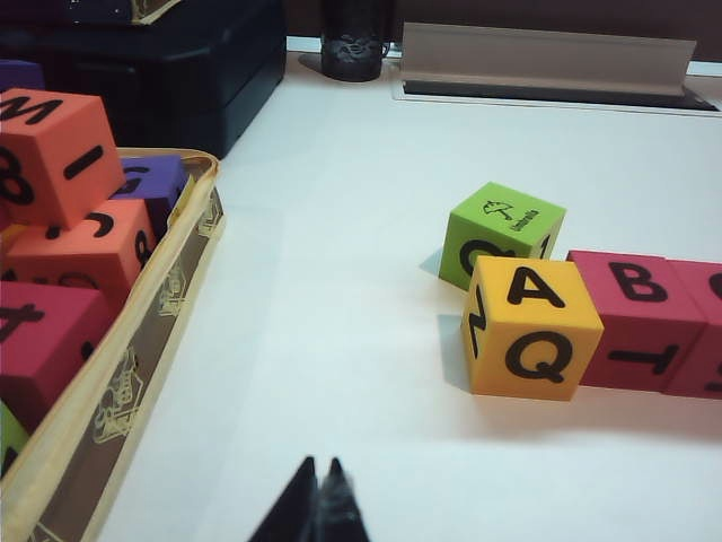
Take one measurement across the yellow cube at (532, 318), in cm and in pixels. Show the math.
Actual span ≈ 6.8 cm
Edges: (527, 396), (537, 260)
Span in pixels = √((537 - 527)² + (396 - 260)²) = 136 px
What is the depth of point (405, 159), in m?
0.462
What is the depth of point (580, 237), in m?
0.378
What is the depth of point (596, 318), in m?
0.232
